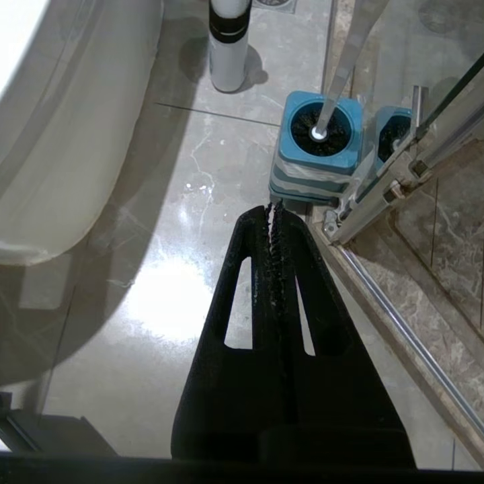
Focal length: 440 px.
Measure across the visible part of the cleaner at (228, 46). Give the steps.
Physical span ≈ 5.6 cm
Opposite edges: (210, 46), (247, 46)
Apparent span = 247 − 210 = 37 px
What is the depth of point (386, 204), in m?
0.459
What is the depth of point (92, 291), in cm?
66.2
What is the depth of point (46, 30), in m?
0.335
